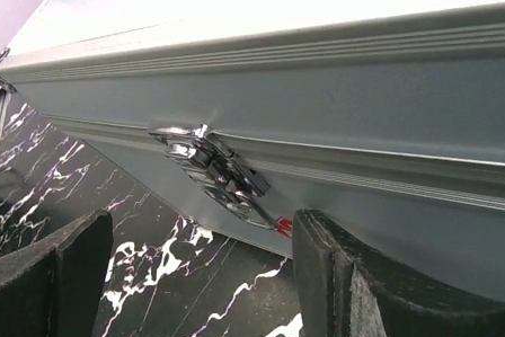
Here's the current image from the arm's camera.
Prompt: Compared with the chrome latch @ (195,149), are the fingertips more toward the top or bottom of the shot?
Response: bottom

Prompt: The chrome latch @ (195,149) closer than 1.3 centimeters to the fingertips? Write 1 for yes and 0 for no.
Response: 0

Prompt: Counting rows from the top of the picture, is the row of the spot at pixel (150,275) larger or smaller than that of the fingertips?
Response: larger

